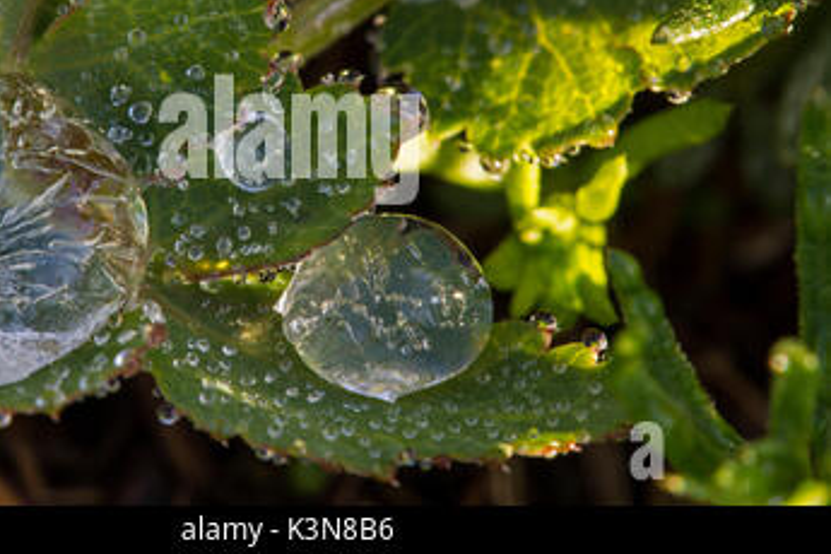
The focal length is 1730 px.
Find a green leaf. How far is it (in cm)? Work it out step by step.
Position in the image: (367, 432)
Opposite edges: (150, 364), (617, 422)
Apparent size = √((617 − 150)² + (422 − 364)²) = 471 px
True size ≈ 1.1 cm
Distance = focal length × true size ÷ apparent size = 1730 × 1.1 ÷ 471 = 4.0 cm
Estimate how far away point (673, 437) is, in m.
0.036
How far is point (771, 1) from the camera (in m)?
0.039
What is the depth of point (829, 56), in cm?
5.0
